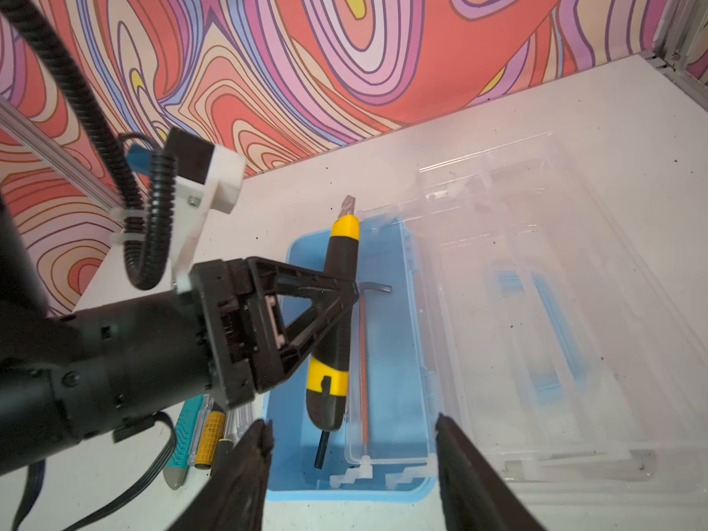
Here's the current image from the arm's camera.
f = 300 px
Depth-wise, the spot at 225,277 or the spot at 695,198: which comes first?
spot at 225,277

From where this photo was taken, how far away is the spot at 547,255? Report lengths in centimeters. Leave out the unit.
34.6

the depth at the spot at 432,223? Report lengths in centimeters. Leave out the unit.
43.0

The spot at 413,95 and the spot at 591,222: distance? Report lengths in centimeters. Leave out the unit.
37.6

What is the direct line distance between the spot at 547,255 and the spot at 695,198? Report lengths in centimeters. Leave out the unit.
15.6

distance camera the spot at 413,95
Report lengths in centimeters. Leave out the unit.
57.1

